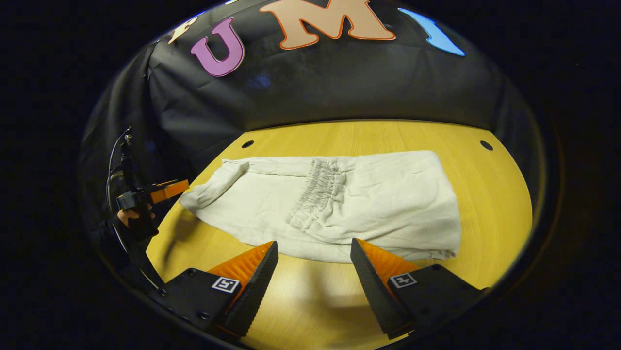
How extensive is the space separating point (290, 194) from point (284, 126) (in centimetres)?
40.7

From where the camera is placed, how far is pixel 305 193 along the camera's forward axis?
0.724 ft

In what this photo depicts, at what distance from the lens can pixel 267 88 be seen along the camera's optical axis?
43.6cm

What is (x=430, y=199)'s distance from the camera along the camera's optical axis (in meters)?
0.181

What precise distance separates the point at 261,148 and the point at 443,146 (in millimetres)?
562

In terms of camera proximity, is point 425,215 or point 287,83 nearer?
point 425,215

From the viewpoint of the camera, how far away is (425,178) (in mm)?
207

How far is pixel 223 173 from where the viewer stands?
16.74 inches

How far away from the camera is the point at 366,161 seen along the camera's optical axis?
28.0 centimetres

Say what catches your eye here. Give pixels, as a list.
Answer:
- table [485,194]

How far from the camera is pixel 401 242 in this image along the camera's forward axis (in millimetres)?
155

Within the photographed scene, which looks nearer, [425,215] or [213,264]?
[425,215]

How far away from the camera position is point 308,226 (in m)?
0.206

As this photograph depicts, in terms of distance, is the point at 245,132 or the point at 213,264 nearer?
the point at 213,264

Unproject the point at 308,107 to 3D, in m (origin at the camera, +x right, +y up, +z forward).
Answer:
(-0.010, 0.287, 0.497)

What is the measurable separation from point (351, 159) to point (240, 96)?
497mm

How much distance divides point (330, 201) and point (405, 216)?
0.112 metres

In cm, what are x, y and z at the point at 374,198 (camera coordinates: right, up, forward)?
(9.7, -3.4, 22.6)
